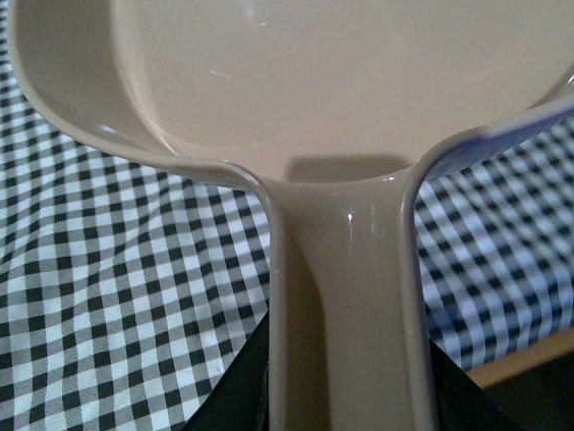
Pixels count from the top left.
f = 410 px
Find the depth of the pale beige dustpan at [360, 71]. around 16.9cm
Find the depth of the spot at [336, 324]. around 8.3cm
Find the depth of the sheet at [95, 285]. around 29.3cm
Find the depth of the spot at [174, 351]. around 27.1cm
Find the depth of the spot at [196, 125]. around 17.8cm
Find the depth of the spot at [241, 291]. around 29.4cm
